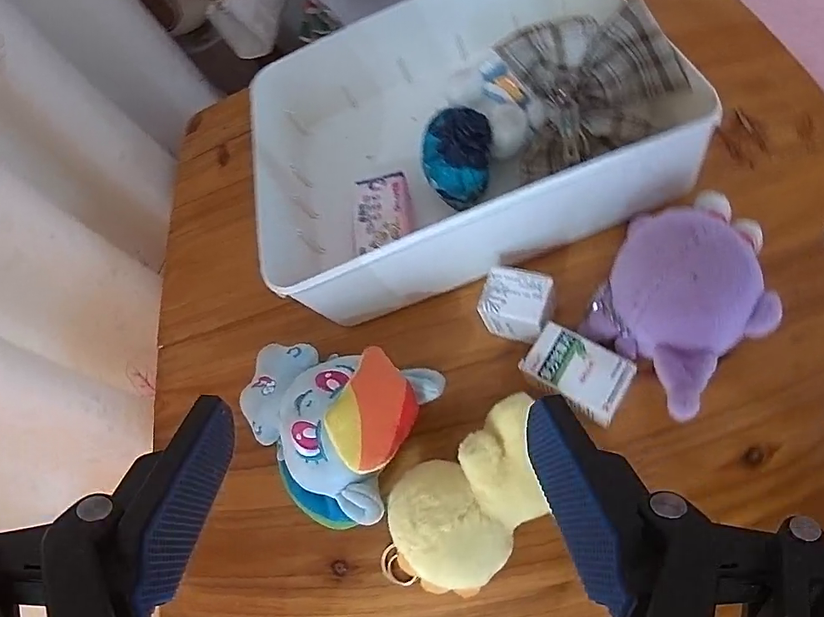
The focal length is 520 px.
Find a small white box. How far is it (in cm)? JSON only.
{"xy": [515, 306], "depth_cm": 28.9}
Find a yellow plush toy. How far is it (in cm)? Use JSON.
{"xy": [455, 516], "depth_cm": 24.0}
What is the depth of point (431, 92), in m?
0.44
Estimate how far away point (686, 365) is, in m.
0.23
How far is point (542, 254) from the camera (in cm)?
33.2
